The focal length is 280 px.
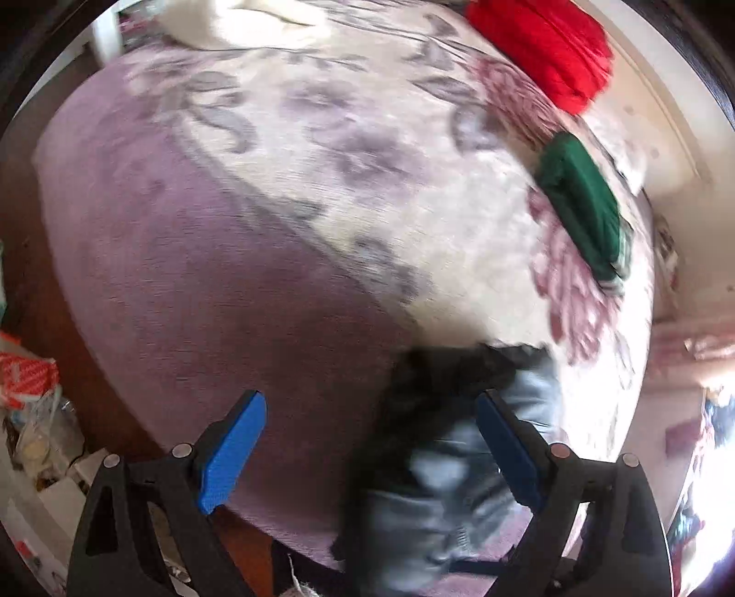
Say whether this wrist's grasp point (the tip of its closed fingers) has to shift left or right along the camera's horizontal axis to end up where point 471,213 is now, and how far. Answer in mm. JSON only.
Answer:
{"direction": "right", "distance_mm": 143}

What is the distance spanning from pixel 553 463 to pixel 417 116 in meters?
0.437

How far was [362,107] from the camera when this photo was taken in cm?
31.6

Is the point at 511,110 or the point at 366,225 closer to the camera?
the point at 366,225

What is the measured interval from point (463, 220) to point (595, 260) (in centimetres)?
35.2

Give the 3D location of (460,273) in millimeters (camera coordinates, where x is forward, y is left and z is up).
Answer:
(328, -116, 41)

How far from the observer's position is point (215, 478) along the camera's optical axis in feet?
0.215

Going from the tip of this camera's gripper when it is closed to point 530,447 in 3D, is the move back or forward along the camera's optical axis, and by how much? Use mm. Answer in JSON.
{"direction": "back", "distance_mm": 58}

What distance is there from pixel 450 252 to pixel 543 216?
237 mm

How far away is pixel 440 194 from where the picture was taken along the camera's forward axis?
13.23 inches

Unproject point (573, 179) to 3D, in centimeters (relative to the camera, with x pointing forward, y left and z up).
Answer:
(36.2, -37.2, 22.9)

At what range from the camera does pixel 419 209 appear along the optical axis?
322 mm

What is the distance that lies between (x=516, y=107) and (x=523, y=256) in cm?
40.0

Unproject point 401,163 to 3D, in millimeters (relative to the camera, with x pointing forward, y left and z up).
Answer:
(323, -45, 184)

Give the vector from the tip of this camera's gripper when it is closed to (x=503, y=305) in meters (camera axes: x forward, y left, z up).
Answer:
(0.212, -0.183, 0.037)

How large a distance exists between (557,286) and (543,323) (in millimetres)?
84

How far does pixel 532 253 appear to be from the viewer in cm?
37.9

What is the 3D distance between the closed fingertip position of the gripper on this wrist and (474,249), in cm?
27.7

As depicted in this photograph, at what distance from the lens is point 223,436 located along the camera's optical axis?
0.261ft

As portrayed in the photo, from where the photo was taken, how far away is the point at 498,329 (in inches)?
13.12

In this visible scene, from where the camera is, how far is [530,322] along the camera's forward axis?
35.7cm

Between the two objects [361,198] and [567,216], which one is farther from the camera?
[567,216]

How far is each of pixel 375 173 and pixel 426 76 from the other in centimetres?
28.0

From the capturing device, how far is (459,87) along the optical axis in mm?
390
